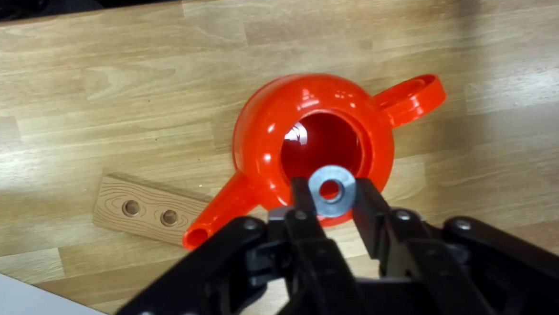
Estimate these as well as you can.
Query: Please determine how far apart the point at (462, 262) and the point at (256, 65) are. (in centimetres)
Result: Approximately 20.7 cm.
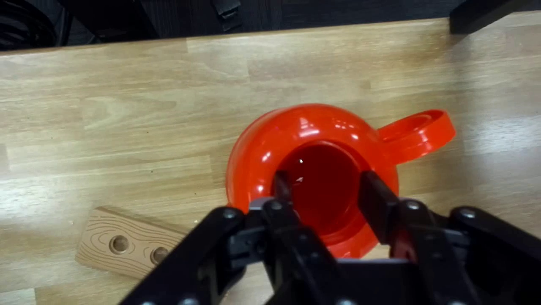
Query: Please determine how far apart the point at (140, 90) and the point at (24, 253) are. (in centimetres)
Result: Approximately 14.4 cm.
